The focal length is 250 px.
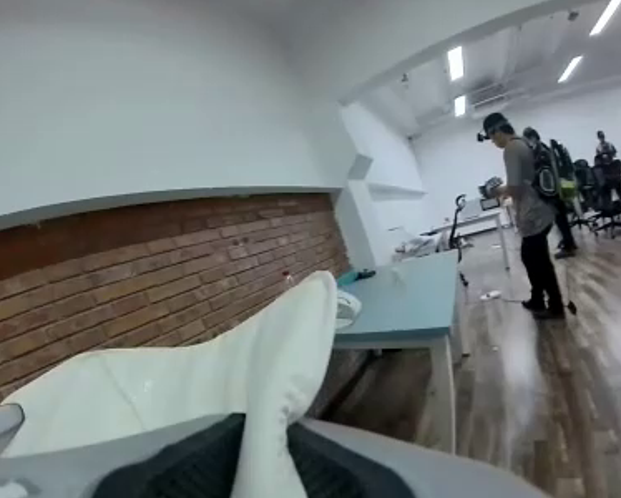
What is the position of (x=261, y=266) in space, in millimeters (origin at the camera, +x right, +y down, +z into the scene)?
(-247, 86, 1266)

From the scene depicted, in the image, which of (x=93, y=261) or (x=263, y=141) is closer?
(x=93, y=261)

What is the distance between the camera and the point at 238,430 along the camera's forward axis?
82 mm

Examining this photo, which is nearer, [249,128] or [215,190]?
[215,190]

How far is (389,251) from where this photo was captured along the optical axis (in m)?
2.300

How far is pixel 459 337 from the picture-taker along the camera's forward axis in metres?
1.756

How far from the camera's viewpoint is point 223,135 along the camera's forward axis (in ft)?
3.646

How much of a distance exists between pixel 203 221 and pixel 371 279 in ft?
3.261

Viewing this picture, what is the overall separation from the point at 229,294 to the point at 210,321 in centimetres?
16.2

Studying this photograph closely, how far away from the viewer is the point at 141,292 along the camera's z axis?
0.738 m

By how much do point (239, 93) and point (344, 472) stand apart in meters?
1.638

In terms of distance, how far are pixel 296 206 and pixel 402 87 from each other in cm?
369.2

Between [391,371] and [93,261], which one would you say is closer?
[93,261]

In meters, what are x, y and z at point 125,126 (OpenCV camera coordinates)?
(-0.624, -0.466, 0.717)

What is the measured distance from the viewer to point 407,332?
73.9 cm

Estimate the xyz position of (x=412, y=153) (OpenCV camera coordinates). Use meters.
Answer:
(1.964, -1.830, 4.784)

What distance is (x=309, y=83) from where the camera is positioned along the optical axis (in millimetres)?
1996

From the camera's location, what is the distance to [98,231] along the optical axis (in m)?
0.669

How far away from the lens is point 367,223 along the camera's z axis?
2.091 meters

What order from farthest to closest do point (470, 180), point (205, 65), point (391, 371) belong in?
point (470, 180) > point (391, 371) > point (205, 65)

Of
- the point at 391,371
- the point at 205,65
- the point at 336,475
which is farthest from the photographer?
the point at 391,371

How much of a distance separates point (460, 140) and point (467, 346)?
4068 millimetres

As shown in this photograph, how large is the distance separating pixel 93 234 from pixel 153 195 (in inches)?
9.87
